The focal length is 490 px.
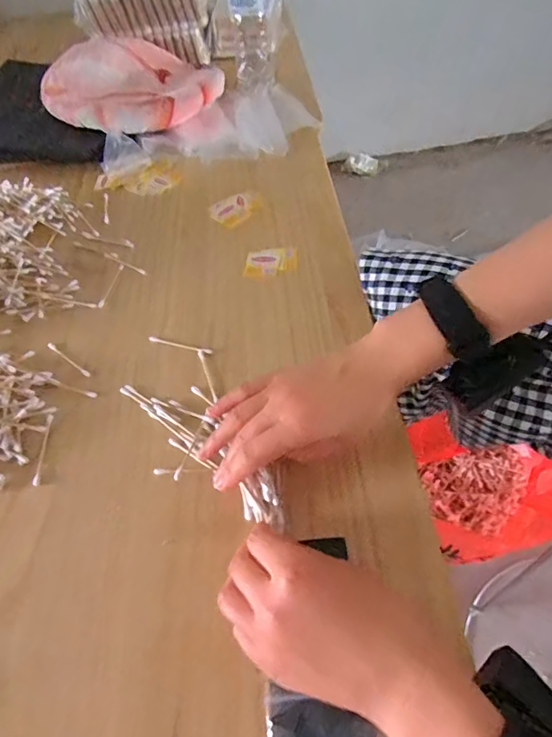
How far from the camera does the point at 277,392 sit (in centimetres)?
35.9

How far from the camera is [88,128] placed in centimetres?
77.1

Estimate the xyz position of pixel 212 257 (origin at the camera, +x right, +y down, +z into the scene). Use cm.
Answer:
(-7.7, -13.4, 58.7)

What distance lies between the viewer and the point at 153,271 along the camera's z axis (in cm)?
57.8

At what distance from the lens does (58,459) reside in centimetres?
42.6

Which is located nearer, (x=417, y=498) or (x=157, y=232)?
(x=417, y=498)

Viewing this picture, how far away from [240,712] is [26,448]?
0.276m

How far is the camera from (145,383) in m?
0.465

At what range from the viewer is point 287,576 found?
26.8 cm

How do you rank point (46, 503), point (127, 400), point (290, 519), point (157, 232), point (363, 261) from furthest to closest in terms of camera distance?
1. point (157, 232)
2. point (363, 261)
3. point (127, 400)
4. point (46, 503)
5. point (290, 519)

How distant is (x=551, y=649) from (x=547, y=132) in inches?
71.40

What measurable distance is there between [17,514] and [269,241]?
396mm

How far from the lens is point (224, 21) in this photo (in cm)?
95.5

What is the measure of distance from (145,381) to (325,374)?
0.645 ft

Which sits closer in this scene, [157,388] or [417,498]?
[417,498]

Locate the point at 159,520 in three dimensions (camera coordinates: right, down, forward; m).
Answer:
(-0.091, 0.119, 0.380)

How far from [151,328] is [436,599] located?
14.30 inches

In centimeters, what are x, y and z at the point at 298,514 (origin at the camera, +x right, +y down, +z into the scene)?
(1.6, 10.9, 36.4)

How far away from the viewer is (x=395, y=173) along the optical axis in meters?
1.728

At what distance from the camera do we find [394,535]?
1.176 feet

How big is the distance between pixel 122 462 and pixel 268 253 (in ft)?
0.960

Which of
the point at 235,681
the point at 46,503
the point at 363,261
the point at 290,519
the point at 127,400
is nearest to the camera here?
the point at 235,681

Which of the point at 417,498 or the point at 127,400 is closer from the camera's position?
the point at 417,498
